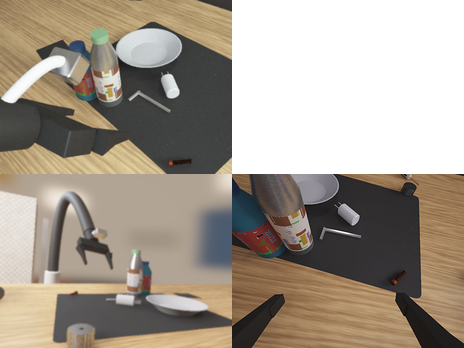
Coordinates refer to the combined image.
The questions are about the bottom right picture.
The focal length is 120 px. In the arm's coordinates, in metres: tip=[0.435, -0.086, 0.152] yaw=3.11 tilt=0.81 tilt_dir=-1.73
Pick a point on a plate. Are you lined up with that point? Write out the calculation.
Plate: at (316, 187)
Spot straight below the gripper: (336, 305)
Error right in the picture: about -0.064 m
Error up in the picture: about 0.294 m
Picture right, in the arm's axes = (cos(yaw), sin(yaw)) = (cos(3.11), sin(3.11)) = (-1.000, 0.032)
Picture up, in the arm's axes = (-sin(yaw), cos(yaw)) = (-0.032, -1.000)
Move = error right * picture right + error up * picture up = -0.064 * (-1.000, 0.032) + 0.294 * (-0.032, -1.000) = (0.055, -0.296) m
New position = tip + move = (0.435, -0.086) + (0.055, -0.296) = (0.490, -0.382) m
Length of the move = sqrt(0.055^2 + (-0.296)^2) = 0.301 m
Lined up (within 0.02 m)? 0.301 >= 0.02, so no
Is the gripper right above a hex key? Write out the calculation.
Hex key: at (337, 232)
Spot straight below the gripper: (336, 305)
Error right in the picture: about -0.004 m
Error up in the picture: about 0.148 m
Picture right, in the arm's axes = (cos(yaw), sin(yaw)) = (cos(3.11), sin(3.11)) = (-1.000, 0.032)
Picture up, in the arm's axes = (-sin(yaw), cos(yaw)) = (-0.032, -1.000)
Move = error right * picture right + error up * picture up = -0.004 * (-1.000, 0.032) + 0.148 * (-0.032, -1.000) = (-0.001, -0.148) m
New position = tip + move = (0.435, -0.086) + (-0.001, -0.148) = (0.434, -0.234) m
Length of the move = sqrt((-0.001)^2 + (-0.148)^2) = 0.148 m
Lined up (within 0.02 m)? 0.148 >= 0.02, so no
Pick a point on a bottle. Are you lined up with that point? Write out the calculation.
Bottle: at (283, 209)
Spot straight below the gripper: (336, 305)
Error right in the picture: about -0.066 m
Error up in the picture: about 0.093 m
Picture right, in the arm's axes = (cos(yaw), sin(yaw)) = (cos(3.11), sin(3.11)) = (-1.000, 0.032)
Picture up, in the arm's axes = (-sin(yaw), cos(yaw)) = (-0.032, -1.000)
Move = error right * picture right + error up * picture up = -0.066 * (-1.000, 0.032) + 0.093 * (-0.032, -1.000) = (0.063, -0.095) m
New position = tip + move = (0.435, -0.086) + (0.063, -0.095) = (0.498, -0.181) m
Length of the move = sqrt(0.063^2 + (-0.095)^2) = 0.114 m
Lined up (within 0.02 m)? 0.114 >= 0.02, so no
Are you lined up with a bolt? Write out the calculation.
Bolt: at (397, 278)
Spot straight below the gripper: (336, 305)
Error right in the picture: about 0.110 m
Error up in the picture: about 0.047 m
Picture right, in the arm's axes = (cos(yaw), sin(yaw)) = (cos(3.11), sin(3.11)) = (-1.000, 0.032)
Picture up, in the arm's axes = (-sin(yaw), cos(yaw)) = (-0.032, -1.000)
Move = error right * picture right + error up * picture up = 0.110 * (-1.000, 0.032) + 0.047 * (-0.032, -1.000) = (-0.112, -0.043) m
New position = tip + move = (0.435, -0.086) + (-0.112, -0.043) = (0.323, -0.129) m
Length of the move = sqrt((-0.112)^2 + (-0.043)^2) = 0.120 m
Lined up (within 0.02 m)? 0.120 >= 0.02, so no
